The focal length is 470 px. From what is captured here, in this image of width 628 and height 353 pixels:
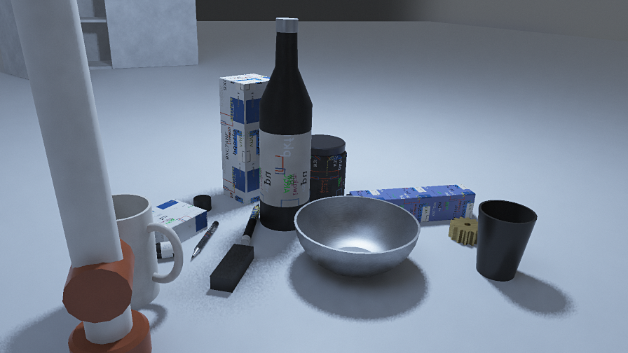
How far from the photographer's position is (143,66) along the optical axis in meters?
2.025

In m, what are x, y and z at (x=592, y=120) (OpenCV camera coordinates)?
(0.849, -0.172, 1.434)

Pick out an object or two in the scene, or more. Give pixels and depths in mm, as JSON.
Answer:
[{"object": "cup", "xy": [502, 237], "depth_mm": 572}, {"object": "pen", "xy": [205, 238], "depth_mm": 660}, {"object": "block", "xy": [231, 268], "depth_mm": 573}, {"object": "bowl", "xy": [356, 234], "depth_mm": 677}]

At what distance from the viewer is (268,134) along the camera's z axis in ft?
2.155

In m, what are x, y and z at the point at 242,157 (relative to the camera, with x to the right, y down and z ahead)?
(-0.114, -0.031, 0.755)

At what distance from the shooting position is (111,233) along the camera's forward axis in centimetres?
39.7

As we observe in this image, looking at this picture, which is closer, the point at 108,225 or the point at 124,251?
the point at 108,225

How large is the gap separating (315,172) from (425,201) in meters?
0.181

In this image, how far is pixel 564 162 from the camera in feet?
3.440

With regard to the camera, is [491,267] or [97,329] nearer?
[97,329]

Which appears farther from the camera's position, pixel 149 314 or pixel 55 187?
pixel 149 314

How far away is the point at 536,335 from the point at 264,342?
0.292m

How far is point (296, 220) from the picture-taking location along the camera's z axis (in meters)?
0.605

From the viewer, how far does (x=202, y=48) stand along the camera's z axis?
2722 millimetres

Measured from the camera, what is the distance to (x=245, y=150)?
2.453 feet

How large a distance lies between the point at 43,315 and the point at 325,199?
369 millimetres

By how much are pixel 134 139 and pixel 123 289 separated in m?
0.765

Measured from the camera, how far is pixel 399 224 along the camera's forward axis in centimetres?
65.2
